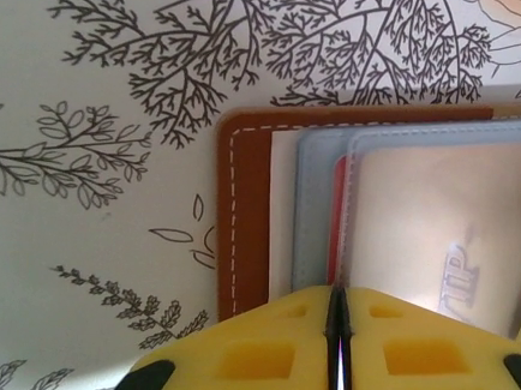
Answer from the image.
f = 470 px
Prompt: From where this photo was taken, how far away is the tan card located at (459, 221)?
Response: 9.8cm

Prompt: From the tips of the fingers, how far forward along the approach axis is the red card located at (337, 221)?
Response: 0.6cm

Prompt: Does the robot need to move its hand up or down, as its camera sees things, to point at the tan card located at (459, 221)?
Response: up

Prompt: Please give the horizontal and the vertical move that line up the jaws with the red card located at (337, 221).
Response: left 0.0cm; up 1.7cm

Prompt: Horizontally speaking, is the tan card located at (459, 221) right of the tool tip?
Response: yes

